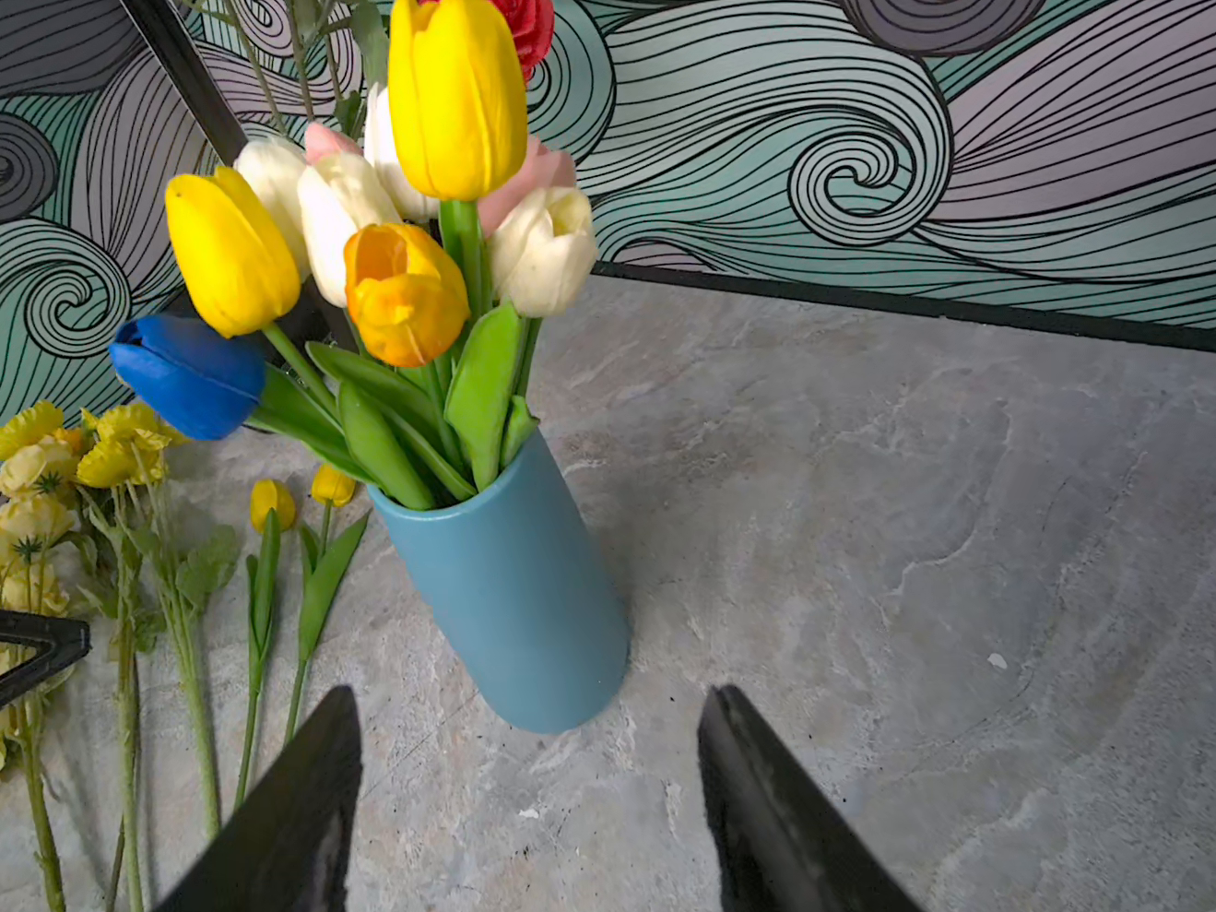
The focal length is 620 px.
width check, the white tulip at [540, 245] vs 12 mm: is it wider
Yes.
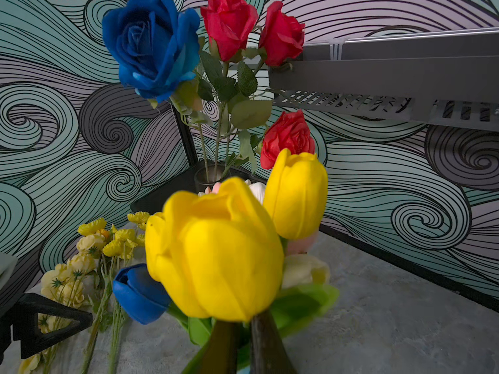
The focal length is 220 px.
width check, the yellow tulip at [297, 189] vs 20 mm: is it wider
Yes.
